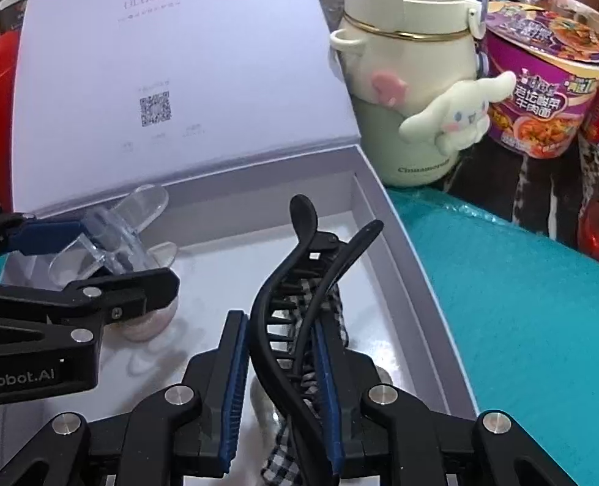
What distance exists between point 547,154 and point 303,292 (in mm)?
277

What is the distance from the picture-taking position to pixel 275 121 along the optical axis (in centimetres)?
19.7

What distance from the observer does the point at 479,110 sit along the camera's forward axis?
0.193 metres

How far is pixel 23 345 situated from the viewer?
0.079 m

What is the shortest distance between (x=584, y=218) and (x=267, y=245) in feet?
0.739

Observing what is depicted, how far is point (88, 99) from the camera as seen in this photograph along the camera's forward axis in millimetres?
195

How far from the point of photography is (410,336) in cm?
16.9

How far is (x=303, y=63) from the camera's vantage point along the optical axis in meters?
0.199

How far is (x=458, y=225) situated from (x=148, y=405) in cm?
20.5

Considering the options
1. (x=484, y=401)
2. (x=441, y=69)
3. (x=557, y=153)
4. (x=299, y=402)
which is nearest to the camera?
(x=299, y=402)

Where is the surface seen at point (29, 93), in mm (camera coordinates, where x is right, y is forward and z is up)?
(-183, 194, 100)

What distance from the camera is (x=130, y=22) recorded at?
19.8cm

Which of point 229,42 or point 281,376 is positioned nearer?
point 281,376

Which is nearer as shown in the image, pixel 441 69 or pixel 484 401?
pixel 484 401

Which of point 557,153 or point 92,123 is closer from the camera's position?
point 92,123

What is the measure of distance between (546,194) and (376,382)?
25.7 cm

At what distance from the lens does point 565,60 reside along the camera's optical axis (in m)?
0.191

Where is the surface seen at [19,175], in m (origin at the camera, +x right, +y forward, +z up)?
(-0.180, 0.191, 0.042)

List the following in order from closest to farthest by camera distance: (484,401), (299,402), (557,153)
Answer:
(299,402) < (484,401) < (557,153)

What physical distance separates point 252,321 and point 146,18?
209mm

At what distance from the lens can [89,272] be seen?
6.34 inches

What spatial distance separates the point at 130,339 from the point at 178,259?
0.197 feet

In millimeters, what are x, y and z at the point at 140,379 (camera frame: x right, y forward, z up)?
(-86, 185, -76)
